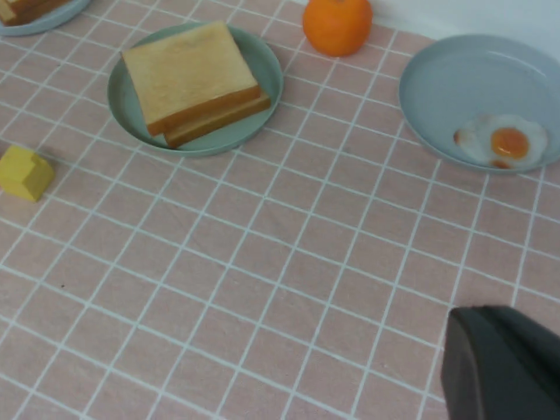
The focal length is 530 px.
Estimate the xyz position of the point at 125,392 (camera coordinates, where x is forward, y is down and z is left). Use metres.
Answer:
(0.419, 0.146, 0.123)

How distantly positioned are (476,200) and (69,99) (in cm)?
44.0

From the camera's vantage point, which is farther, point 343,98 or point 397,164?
point 343,98

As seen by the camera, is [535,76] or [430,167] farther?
[535,76]

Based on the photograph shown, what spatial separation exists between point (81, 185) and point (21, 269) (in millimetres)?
98

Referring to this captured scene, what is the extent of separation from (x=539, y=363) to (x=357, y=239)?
1.316ft

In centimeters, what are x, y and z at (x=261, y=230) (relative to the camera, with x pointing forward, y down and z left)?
(49.5, 1.9, 1.8)

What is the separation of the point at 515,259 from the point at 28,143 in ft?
1.612

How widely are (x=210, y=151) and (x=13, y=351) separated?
24.9cm

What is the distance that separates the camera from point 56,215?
50.5cm

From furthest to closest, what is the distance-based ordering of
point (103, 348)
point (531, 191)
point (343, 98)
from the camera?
point (343, 98) > point (531, 191) > point (103, 348)

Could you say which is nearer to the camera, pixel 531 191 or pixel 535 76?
pixel 531 191

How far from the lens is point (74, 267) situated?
0.476m

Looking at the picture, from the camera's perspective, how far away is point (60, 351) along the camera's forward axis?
1.433 ft

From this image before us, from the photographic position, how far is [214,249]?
0.484 metres

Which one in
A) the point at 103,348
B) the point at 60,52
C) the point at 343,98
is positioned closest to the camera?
the point at 103,348

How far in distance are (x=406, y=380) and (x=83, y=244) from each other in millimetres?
308

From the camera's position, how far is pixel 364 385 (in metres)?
0.420

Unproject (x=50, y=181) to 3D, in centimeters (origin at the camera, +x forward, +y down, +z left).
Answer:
(52.4, -2.8, 22.8)

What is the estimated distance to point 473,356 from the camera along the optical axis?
91 mm

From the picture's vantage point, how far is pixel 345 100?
577 mm

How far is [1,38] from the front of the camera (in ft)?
2.087

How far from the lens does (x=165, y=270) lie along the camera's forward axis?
1.556 ft
